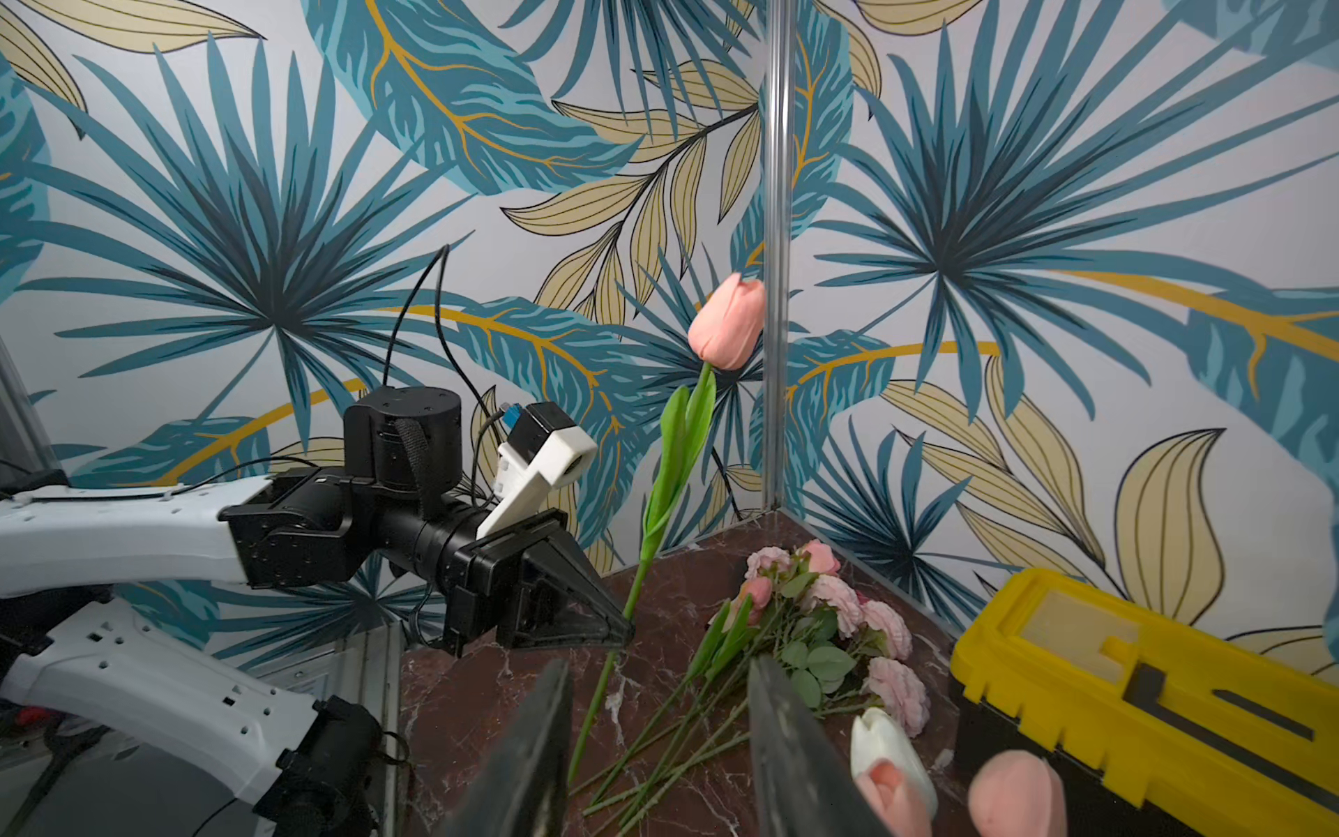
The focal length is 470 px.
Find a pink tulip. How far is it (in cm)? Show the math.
Position in the image: (727, 326)
Edges: (704, 304), (758, 337)
Apparent size = sqrt((758 - 704)^2 + (337 - 304)^2) = 63 px
Real size: about 3.0 cm
Distance from the camera = focal length * real size / apparent size = 470 * 3.0 / 63 = 22.4 cm
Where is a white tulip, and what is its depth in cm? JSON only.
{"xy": [881, 739], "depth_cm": 22.8}
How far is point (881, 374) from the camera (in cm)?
73.7
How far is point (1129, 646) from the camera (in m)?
0.41
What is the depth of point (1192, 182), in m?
0.42
